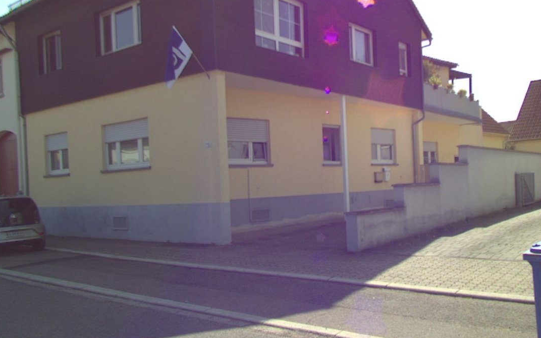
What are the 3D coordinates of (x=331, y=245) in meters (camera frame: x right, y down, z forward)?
(1.40, 1.68, 11.20)

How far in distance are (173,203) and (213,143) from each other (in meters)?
2.09

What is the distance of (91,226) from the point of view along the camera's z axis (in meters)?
15.7

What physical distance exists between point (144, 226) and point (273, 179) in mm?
3938

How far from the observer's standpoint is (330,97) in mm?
16105

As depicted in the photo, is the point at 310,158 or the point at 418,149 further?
the point at 418,149

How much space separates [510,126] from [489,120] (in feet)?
63.5

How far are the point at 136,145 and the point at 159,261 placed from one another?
703 cm

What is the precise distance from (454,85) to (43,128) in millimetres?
17256

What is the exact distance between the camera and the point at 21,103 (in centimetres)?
1828

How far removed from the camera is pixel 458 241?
1046 centimetres

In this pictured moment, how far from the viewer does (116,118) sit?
14955 mm

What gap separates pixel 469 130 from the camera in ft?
89.1

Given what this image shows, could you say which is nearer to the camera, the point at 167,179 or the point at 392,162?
the point at 167,179

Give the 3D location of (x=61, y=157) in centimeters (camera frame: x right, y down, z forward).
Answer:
(-678, -36, 1723)

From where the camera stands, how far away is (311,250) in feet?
34.9

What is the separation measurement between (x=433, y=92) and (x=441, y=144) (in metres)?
4.90

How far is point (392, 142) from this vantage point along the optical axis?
1927 cm

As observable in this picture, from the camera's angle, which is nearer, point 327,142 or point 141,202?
point 141,202

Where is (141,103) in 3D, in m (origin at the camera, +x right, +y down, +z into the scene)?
(-3.47, -1.72, 14.14)

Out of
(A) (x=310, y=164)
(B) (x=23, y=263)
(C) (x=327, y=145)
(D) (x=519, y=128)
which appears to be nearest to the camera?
(B) (x=23, y=263)

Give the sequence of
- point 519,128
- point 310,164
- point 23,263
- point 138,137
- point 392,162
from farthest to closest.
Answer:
point 519,128 > point 392,162 > point 310,164 > point 138,137 > point 23,263

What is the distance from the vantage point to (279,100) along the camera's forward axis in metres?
15.7
